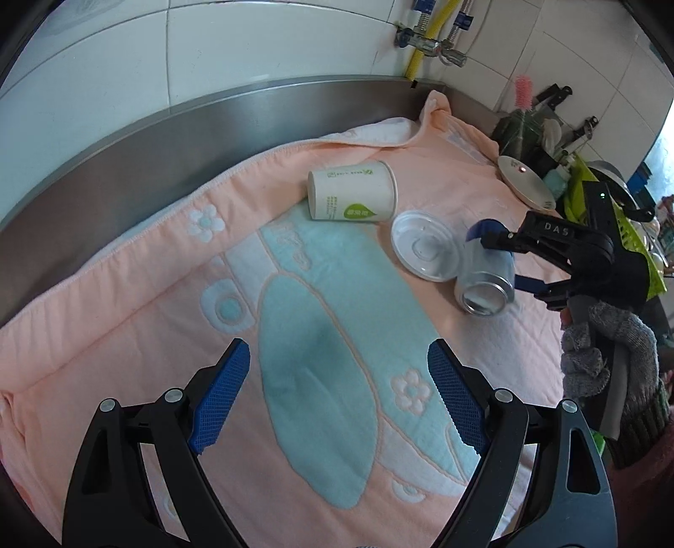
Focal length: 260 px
Need the farther of the white paper cup at (352, 196) and the white plate at (527, 181) from the camera.
[1] the white plate
[2] the white paper cup
[1] the white plate
Compute the depth of the can at (489, 283) in camera coordinates.
[1] 21.2 cm
[2] 29.9 cm
[1] 21.2 cm
How far into the scene is the surface at (379, 381), counting from the camera?
[1] 5.0 cm
[2] 20.1 cm
[3] 10.0 cm
[2] 20.1 cm
Checking: how far is the steel ledge at (169, 148) from my camera right now?
[1] 40.4 cm
[2] 87.5 cm
[3] 18.7 cm
[4] 8.6 cm
[3] 18.7 cm
Compute the depth of the surface at (524, 165) in camera coordinates.
[1] 91.5 cm
[2] 51.5 cm
[2] 51.5 cm
I'd like to know the distance between the white paper cup at (352, 196) and the can at (489, 283).
[1] 9.4 cm
[2] 5.6 cm
[3] 3.4 cm
[4] 15.6 cm
[4] 15.6 cm
